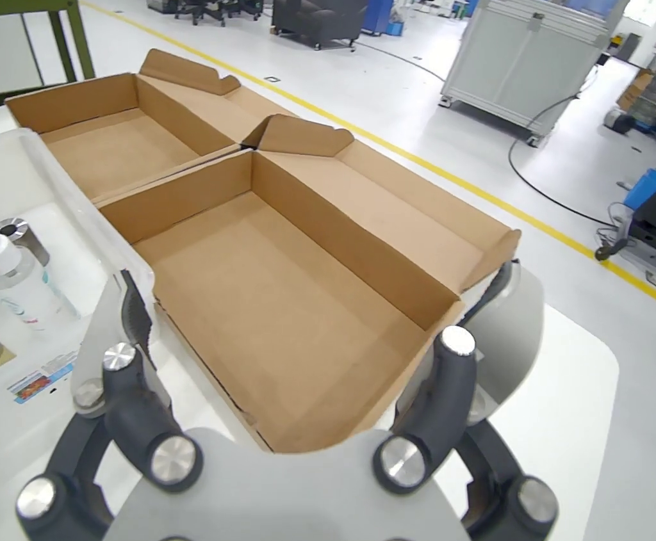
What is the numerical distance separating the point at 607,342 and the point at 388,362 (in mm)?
1479

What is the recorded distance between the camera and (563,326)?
42.0cm

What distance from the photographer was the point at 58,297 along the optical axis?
0.257 meters

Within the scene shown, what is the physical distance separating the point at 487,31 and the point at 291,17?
2.210 m

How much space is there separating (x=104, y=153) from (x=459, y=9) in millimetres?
8517

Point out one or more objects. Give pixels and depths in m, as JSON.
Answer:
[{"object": "printed card", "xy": [40, 376], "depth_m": 0.198}]

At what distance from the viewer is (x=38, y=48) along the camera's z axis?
2099 millimetres

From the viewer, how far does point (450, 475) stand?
0.281m

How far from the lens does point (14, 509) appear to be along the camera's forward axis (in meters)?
0.198

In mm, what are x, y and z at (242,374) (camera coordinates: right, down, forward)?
(-83, 98, 290)

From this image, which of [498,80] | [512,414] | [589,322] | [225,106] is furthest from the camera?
[498,80]

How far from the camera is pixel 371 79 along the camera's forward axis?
2.982m

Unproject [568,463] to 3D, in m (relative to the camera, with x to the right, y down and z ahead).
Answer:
(0.233, 0.188, 0.305)

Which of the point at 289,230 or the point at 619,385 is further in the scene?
the point at 619,385

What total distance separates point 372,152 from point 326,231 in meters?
0.270

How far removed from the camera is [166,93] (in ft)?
1.556

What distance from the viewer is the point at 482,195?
1849mm

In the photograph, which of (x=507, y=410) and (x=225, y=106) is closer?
(x=507, y=410)
